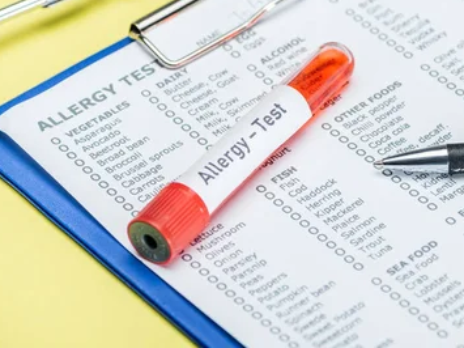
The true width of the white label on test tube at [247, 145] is 13 millimeters.
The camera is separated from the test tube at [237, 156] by 484 millimeters.
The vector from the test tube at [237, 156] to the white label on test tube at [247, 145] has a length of 5 millimeters.
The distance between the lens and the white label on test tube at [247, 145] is 487 millimeters.
